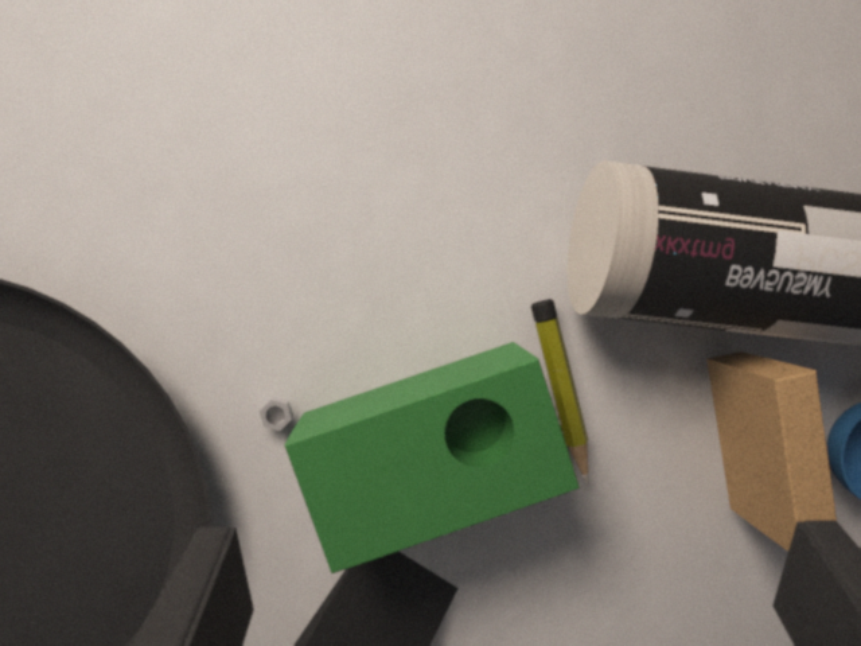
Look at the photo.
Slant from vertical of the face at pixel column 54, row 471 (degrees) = 90
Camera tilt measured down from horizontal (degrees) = 84
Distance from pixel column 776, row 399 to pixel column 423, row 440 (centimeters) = 13.9
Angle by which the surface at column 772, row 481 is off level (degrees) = 90
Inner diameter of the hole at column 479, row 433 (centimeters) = 2.7
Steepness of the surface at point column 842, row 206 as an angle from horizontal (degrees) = 45
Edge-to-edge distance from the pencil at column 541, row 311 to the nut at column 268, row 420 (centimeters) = 11.8
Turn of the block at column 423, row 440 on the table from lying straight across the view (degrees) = 18
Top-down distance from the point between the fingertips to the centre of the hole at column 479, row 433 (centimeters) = 1.7
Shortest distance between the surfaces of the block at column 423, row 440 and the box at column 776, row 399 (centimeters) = 8.2
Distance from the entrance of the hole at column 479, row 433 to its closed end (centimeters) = 2.0
